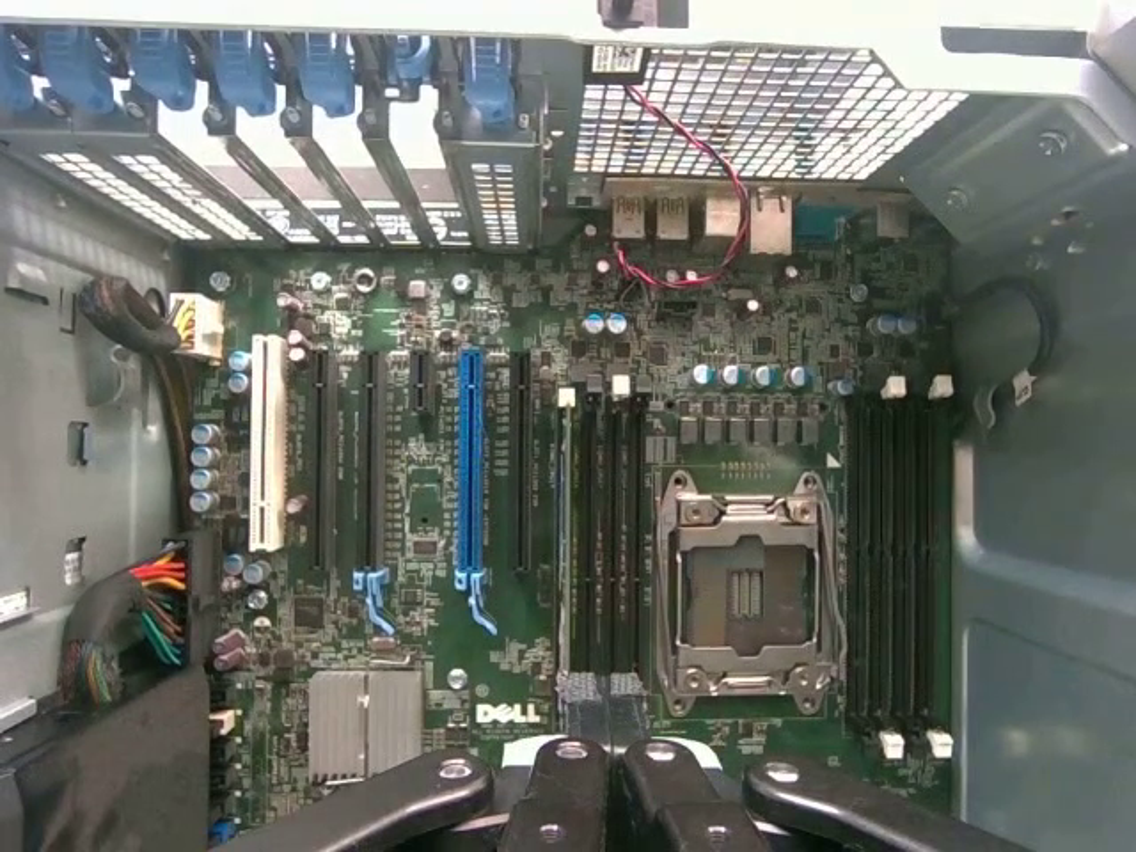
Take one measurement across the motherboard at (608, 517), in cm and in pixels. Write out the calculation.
Real span ~ 31.3 cm
Opposite edges: (218, 528), (949, 509)
Span in pixels = sqrt((949 - 218)**2 + (528 - 509)**2) = 731 px
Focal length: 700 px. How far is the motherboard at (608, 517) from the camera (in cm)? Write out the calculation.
Distance = focal length * real span / span in pixels = 700 * 31.3 / 731 = 30.0 cm
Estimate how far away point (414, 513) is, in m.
0.294
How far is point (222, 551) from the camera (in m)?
0.286
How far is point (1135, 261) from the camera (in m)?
0.214
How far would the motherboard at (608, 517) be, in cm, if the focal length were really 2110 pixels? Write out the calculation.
Distance = focal length * real span / span in pixels = 2110 * 31.3 / 731 = 90.3 cm
